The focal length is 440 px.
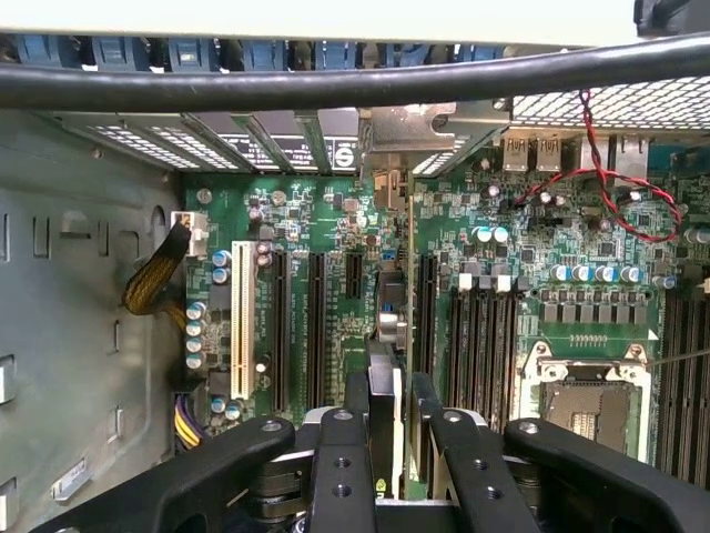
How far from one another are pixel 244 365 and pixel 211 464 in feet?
0.499

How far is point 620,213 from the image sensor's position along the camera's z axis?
0.809 feet

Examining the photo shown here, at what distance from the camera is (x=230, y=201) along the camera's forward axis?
0.807 ft

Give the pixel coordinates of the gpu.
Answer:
(388, 315)

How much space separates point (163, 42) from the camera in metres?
0.125

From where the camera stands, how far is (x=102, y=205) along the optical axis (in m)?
0.178

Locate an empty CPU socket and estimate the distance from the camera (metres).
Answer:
[582, 399], 0.249 metres

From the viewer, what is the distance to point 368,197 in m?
0.246

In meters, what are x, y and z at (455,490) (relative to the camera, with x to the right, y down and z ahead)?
(0.018, 0.040, 0.079)

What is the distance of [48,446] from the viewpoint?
149mm

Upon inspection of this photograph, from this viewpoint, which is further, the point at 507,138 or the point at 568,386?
the point at 568,386

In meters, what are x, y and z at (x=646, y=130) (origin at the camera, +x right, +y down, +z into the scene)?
(0.138, -0.067, 0.204)

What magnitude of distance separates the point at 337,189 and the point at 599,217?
0.149 metres

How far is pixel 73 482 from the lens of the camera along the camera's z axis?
0.539 feet

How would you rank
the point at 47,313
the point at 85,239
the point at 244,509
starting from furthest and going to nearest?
the point at 85,239
the point at 47,313
the point at 244,509

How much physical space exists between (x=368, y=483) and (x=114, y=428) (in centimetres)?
15.9

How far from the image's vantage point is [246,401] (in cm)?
24.9

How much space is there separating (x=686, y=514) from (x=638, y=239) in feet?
0.703

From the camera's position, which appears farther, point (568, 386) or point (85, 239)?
point (568, 386)
